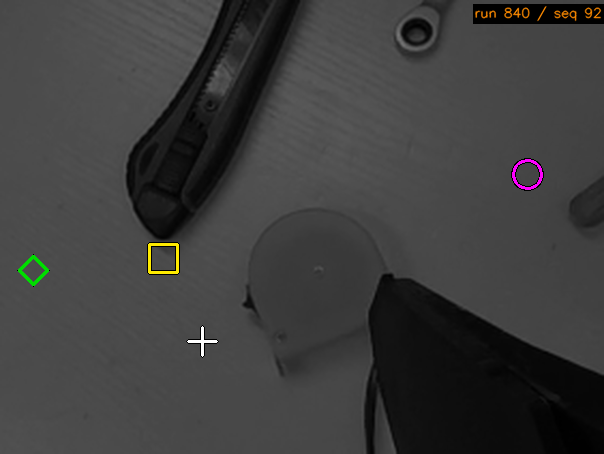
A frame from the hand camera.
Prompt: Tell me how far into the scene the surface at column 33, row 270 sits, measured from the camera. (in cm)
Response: about 38.0 cm

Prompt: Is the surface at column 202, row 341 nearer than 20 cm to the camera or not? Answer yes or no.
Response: no

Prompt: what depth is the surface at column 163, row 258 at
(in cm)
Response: about 37.6 cm

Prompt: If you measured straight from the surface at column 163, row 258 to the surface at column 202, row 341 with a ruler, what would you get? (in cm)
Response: about 4.1 cm

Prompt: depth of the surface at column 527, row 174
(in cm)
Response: about 37.2 cm

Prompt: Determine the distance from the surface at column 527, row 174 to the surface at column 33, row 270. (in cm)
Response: about 22.0 cm

